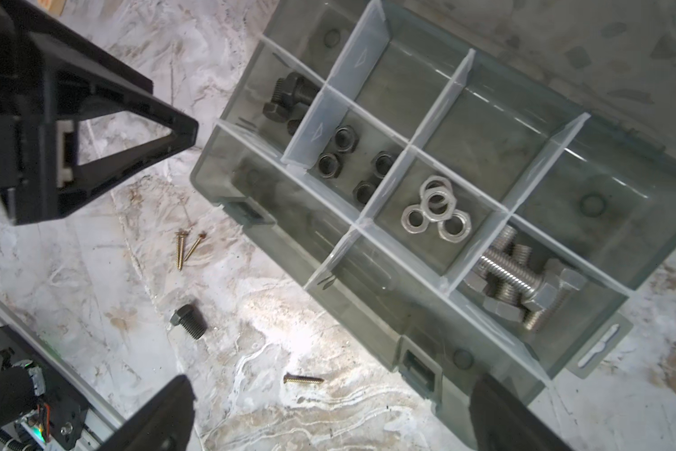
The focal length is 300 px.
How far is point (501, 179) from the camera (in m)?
0.229
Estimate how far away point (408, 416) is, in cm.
25.8
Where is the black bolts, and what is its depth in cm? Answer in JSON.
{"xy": [285, 100], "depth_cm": 26.7}
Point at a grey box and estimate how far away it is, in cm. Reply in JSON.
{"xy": [491, 104], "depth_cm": 23.0}
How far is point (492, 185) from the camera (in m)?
0.231
